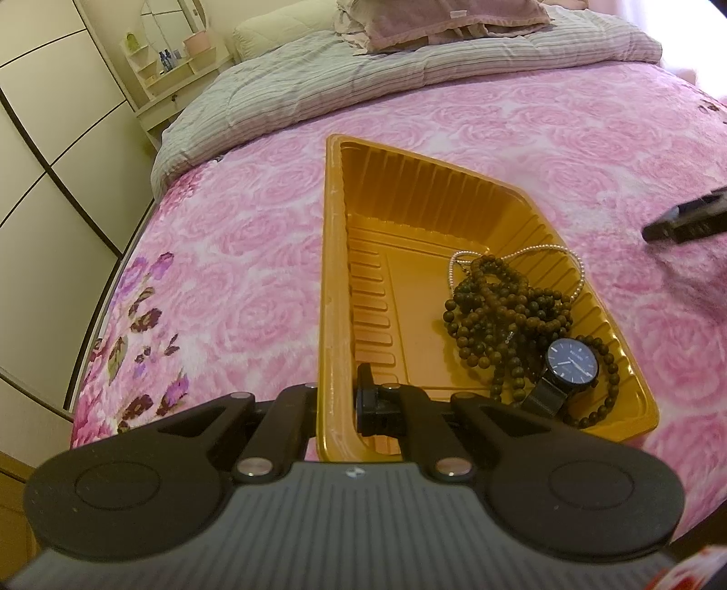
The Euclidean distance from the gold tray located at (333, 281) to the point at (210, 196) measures 20.6 inches.
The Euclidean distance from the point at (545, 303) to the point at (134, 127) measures 87.3 inches.
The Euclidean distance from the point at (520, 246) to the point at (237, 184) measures 18.9 inches.
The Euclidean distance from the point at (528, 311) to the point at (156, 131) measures 79.8 inches.
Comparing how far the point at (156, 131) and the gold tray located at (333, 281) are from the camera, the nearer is the gold tray located at (333, 281).
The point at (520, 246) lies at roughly 11.0 inches from the camera.
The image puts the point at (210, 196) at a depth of 22.2 inches.
